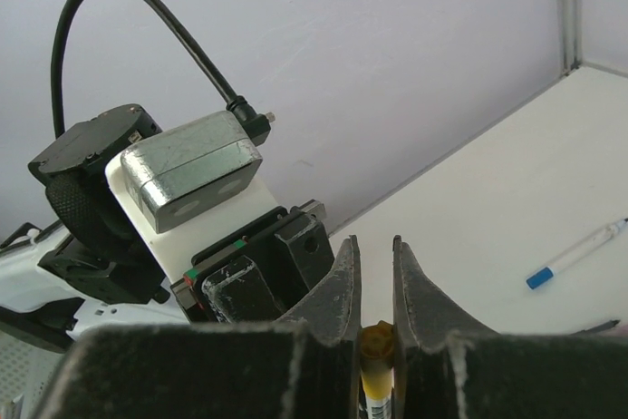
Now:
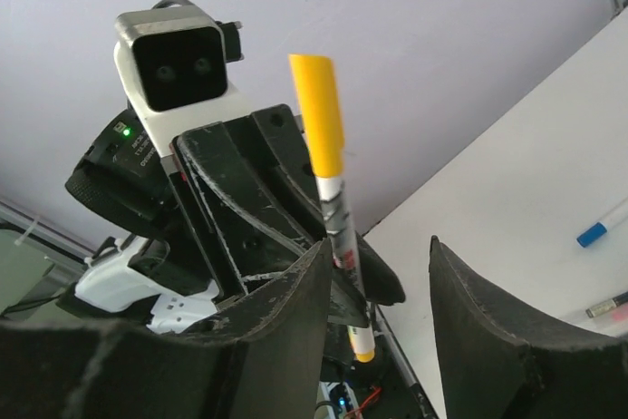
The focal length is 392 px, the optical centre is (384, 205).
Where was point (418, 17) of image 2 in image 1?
[397, 41]
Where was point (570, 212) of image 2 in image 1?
[520, 253]
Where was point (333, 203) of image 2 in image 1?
moved
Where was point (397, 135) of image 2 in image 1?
[357, 152]
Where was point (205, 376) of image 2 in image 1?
on the gripper
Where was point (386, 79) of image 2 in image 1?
[356, 95]
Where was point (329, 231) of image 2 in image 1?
moved
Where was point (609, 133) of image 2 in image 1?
[557, 184]
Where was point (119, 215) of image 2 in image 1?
moved
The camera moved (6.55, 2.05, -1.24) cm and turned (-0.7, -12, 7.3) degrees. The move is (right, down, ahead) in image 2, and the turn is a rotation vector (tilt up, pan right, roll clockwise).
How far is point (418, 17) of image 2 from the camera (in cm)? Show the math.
In image 1: (397, 41)
Lens distortion: small
Corrected for the turn = (397, 41) rotated by (0.7, 12, -7.3) degrees = (459, 26)
Parallax in x = 459 - 418 = 41 px
Pixels from centre = 459 - 384 = 75 px
Depth = (focal length × move right - pixels from centre × move ahead) / parallax = (392 × 6.55 - 75 × (-1.24)) / 41 = (2567.6 - (-93)) / 41 = 2660.6 / 41 = 64.9 cm
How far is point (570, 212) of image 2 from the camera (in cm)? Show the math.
In image 1: (520, 253)
Lens distortion: small
Corrected for the turn = (520, 253) rotated by (0.7, 12, -7.3) degrees = (626, 228)
Parallax in x = 626 - 570 = 56 px
Pixels from centre = 626 - 384 = 242 px
Depth = (focal length × move right - pixels from centre × move ahead) / parallax = (392 × 6.55 - 242 × (-1.24)) / 56 = (2567.6 - (-300.08)) / 56 = 2867.68 / 56 = 51.2 cm
